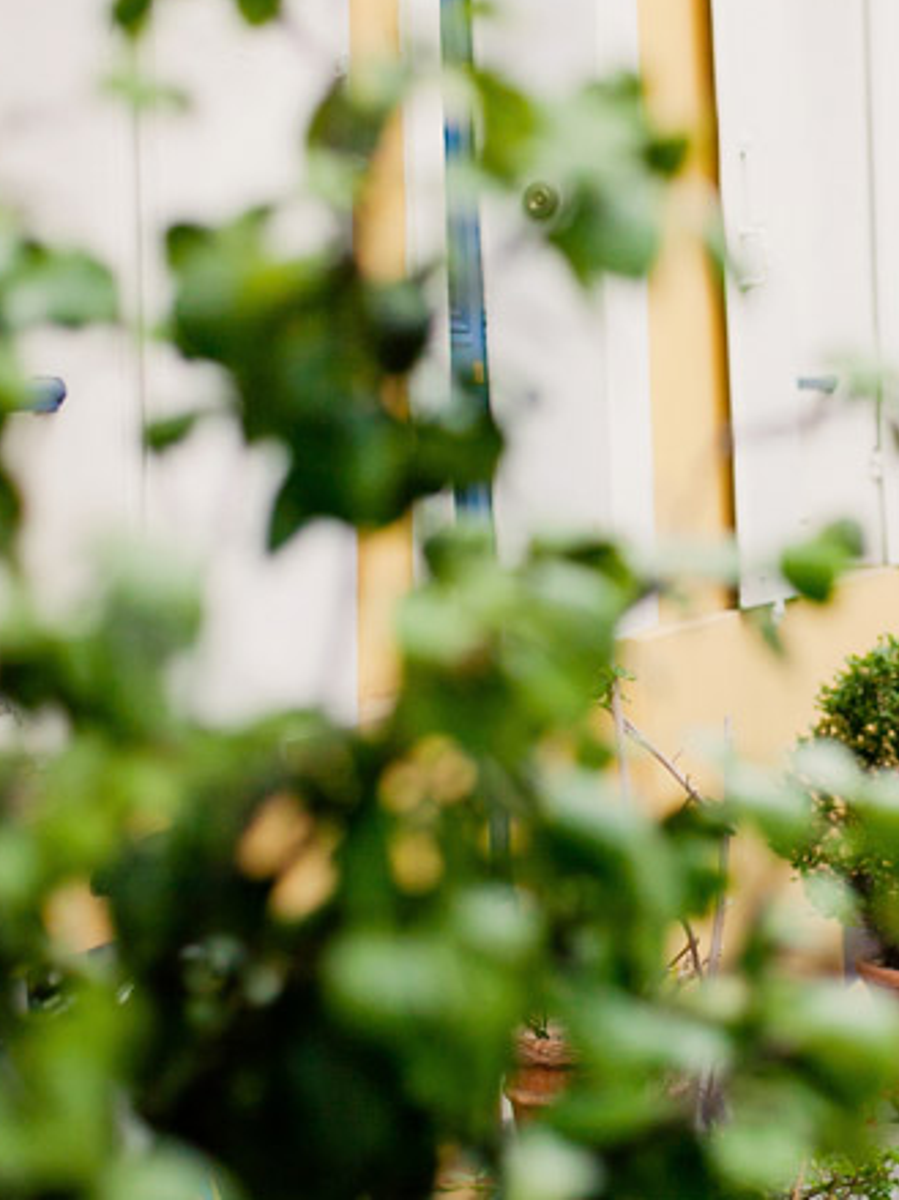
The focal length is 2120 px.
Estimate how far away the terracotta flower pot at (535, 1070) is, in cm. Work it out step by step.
Edge pixels: (549, 1029), (526, 1123)
Actual span ~ 17.3 cm
Apparent span = sqrt((549 - 526)**2 + (1123 - 1029)**2) = 97 px
Distance from the camera = focal length * actual span / apparent span = 2120 * 17.3 / 97 = 378.1 cm
